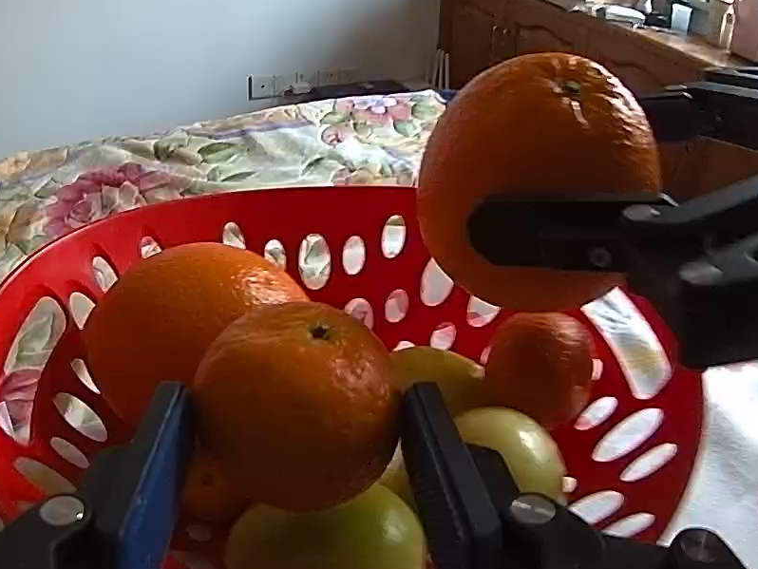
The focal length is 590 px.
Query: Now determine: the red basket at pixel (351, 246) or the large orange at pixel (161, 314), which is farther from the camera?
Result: The red basket is farther.
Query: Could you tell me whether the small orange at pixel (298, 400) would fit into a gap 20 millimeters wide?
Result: Nope.
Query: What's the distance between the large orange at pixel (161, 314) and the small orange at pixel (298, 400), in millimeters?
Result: Best guess: 93 millimeters.
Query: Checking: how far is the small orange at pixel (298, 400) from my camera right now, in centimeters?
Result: Approximately 10.7 centimeters.
